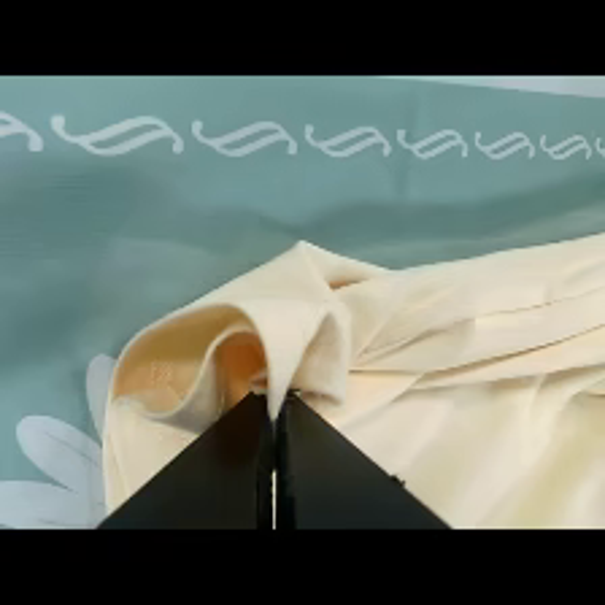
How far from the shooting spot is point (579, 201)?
262 millimetres

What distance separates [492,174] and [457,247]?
2.9 centimetres

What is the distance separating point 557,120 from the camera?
24.1 centimetres

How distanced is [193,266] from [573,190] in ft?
0.546

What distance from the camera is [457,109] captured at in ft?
0.697

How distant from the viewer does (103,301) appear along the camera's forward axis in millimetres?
166

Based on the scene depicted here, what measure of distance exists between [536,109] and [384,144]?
0.071m

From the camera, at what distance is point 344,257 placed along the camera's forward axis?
0.204 m

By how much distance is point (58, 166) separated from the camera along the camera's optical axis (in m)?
0.151

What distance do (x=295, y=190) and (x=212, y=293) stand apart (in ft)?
0.128

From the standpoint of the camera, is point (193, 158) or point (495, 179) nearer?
point (193, 158)

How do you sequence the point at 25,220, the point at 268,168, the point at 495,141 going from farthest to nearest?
1. the point at 495,141
2. the point at 268,168
3. the point at 25,220

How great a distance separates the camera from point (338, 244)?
0.202m

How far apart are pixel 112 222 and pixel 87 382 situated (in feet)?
0.136

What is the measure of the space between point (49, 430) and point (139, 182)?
2.63 inches

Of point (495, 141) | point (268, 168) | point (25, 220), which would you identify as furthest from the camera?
point (495, 141)

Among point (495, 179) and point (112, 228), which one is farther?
point (495, 179)

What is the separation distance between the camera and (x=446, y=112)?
21.0 cm

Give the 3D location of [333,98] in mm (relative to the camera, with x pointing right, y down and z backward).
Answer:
(15, -61, -186)

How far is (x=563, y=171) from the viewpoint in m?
0.251

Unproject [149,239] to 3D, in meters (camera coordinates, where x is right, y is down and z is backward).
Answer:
(-0.034, -0.019, -0.168)

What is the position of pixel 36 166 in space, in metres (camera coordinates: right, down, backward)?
(-0.056, -0.034, -0.148)

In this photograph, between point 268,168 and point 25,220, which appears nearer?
point 25,220
